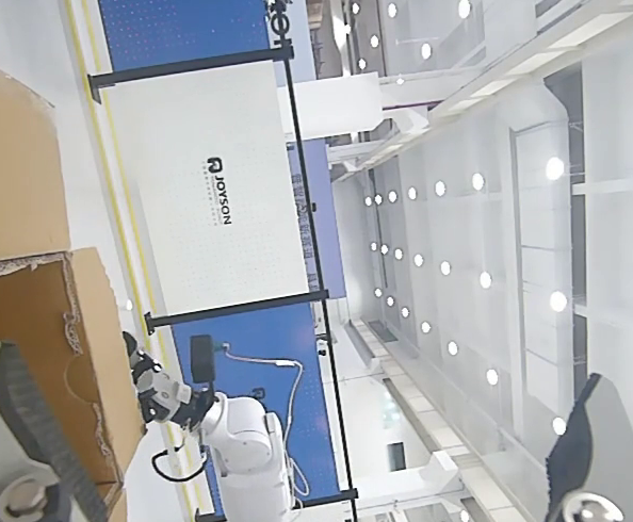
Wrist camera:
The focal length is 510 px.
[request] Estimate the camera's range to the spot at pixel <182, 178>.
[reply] 2959 mm from the camera.
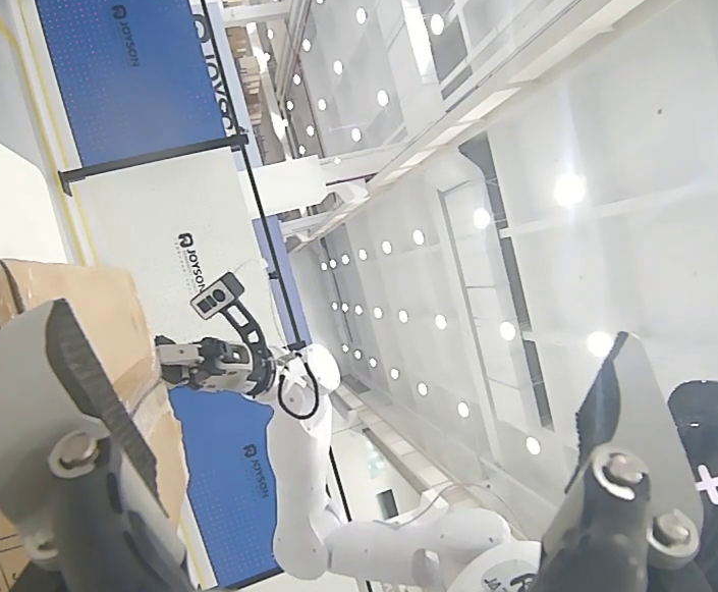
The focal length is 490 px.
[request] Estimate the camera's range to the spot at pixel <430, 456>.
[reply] 7440 mm from the camera.
